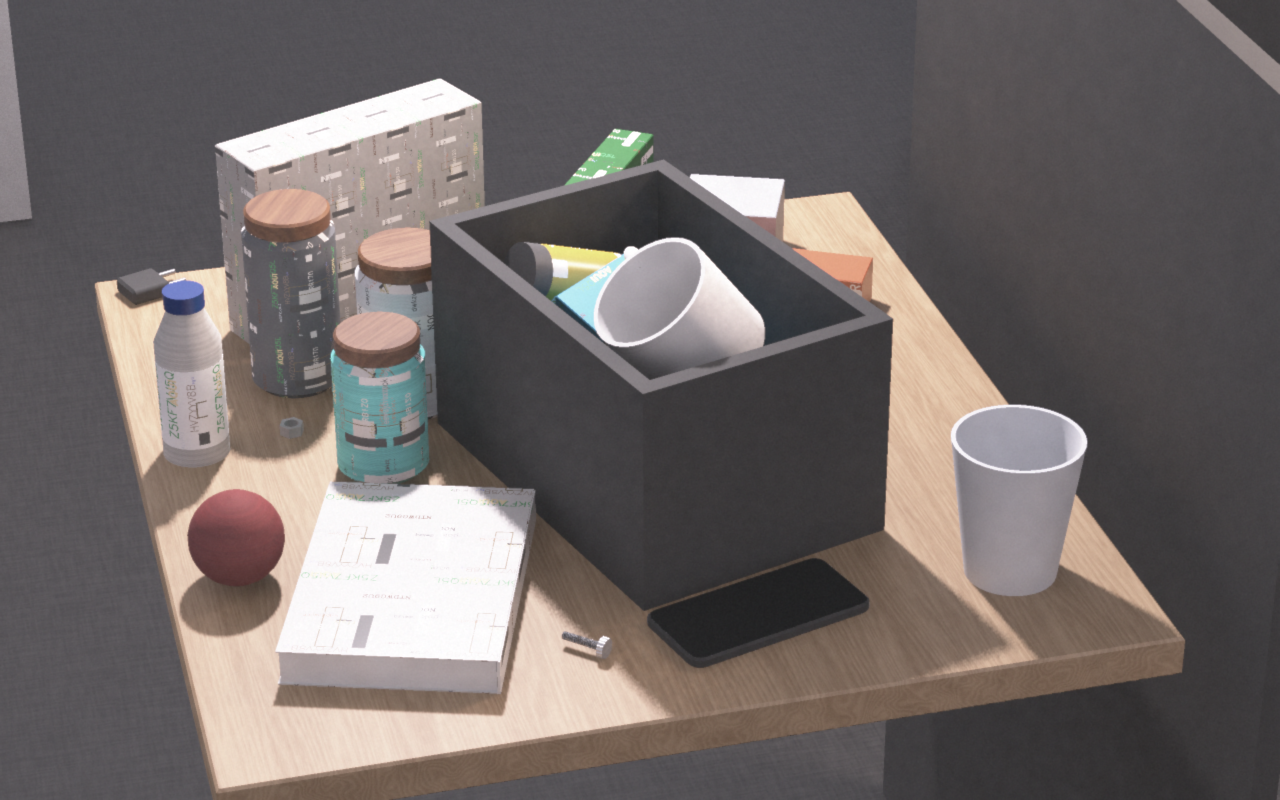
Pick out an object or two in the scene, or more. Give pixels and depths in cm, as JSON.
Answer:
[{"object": "nut", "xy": [291, 428], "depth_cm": 229.0}, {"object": "bolt", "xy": [599, 645], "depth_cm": 203.2}]

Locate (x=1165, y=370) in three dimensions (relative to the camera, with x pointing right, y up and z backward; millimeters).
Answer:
(373, 21, -2179)

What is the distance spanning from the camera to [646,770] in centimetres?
304.4

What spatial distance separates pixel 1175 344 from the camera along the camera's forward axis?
2.156 m

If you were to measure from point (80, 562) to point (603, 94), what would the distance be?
1.382 m

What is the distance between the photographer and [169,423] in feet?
7.367

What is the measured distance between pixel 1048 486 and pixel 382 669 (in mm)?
459

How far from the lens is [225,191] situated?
237.3 centimetres

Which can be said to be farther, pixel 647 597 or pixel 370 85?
pixel 370 85

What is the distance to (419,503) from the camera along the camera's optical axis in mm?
2163

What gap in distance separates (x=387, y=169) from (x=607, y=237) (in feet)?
0.676

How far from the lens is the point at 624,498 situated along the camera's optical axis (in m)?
2.070

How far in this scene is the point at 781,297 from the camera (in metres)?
2.193

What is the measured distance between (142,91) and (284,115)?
234mm

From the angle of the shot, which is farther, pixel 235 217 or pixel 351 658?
pixel 235 217

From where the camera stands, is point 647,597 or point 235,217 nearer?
point 647,597

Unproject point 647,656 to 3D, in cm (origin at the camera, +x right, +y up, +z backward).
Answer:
(0.5, -17.1, -204.2)

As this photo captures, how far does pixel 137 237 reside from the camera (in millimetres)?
4078
